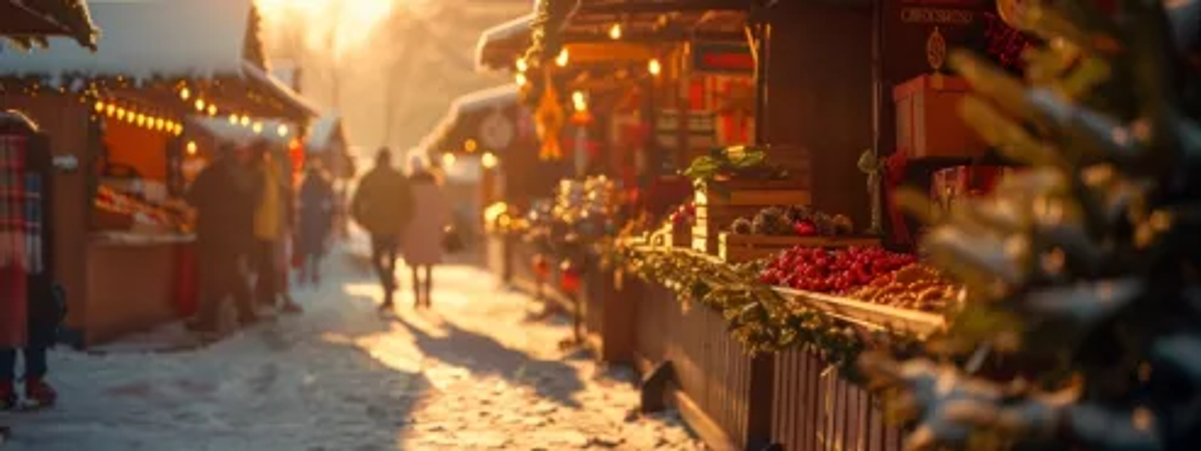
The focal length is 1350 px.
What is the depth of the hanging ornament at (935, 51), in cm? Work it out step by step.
Edge pixels: (935, 25), (935, 70)
True size ≈ 28.6 cm
Size in pixels = 70 - 25 = 45 px
Depth = focal length × true size / size in pixels = 1350 × 28.6 / 45 = 858.0 cm
